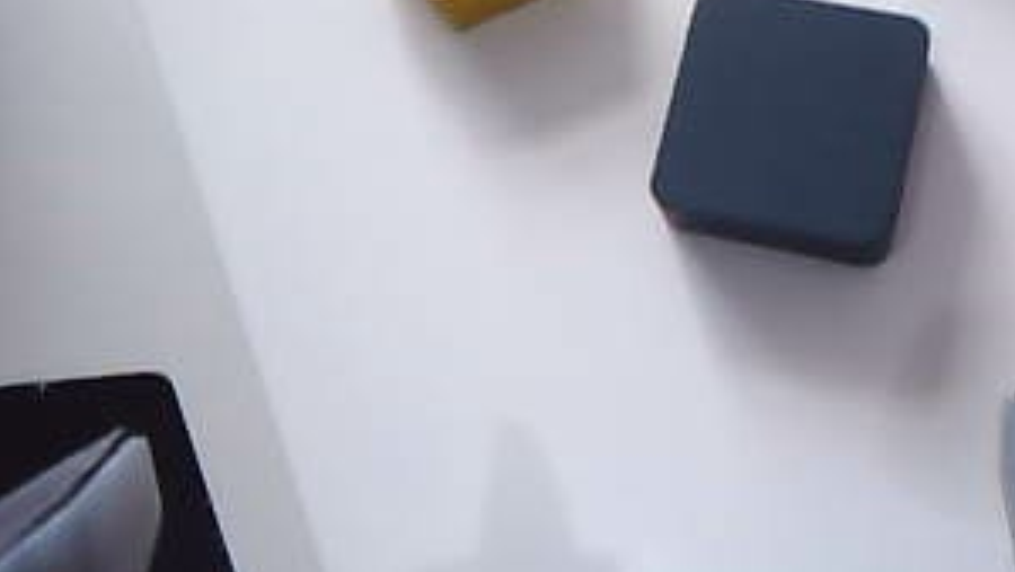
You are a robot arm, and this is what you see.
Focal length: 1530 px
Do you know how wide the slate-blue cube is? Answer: roughly 1.3 in
